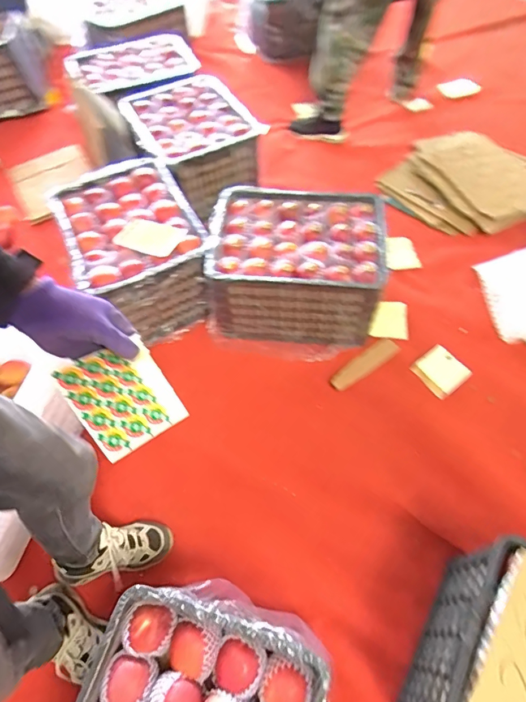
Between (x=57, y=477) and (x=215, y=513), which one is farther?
(x=215, y=513)

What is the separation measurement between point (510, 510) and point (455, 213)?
3.470 feet

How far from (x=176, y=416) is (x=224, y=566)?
0.754 meters

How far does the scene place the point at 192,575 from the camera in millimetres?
1057

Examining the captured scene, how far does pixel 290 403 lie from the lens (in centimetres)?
129.5

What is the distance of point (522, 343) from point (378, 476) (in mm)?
625

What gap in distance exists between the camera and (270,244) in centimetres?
121.7

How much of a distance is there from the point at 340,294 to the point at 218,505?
66.5 centimetres

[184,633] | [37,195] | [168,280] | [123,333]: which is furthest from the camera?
[37,195]

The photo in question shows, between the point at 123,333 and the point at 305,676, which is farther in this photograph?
the point at 305,676

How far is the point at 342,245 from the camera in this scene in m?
1.207

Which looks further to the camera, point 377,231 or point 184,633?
point 377,231

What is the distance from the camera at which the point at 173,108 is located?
1.565 metres

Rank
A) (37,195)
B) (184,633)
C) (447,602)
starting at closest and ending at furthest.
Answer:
(184,633), (447,602), (37,195)

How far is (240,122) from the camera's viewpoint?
147.1cm

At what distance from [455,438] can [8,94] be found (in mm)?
2394

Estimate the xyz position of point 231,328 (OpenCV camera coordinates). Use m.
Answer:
(-0.101, -0.074, 1.355)

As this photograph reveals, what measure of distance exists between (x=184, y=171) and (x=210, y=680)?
1.501m

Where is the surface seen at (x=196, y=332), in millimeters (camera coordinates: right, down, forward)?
(-216, -62, 1374)

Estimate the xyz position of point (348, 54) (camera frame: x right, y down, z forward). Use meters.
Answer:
(0.313, -1.088, 1.551)

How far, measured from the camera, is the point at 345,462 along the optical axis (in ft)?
3.902

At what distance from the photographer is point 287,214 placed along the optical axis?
128.9 centimetres

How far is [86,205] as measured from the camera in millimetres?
1331
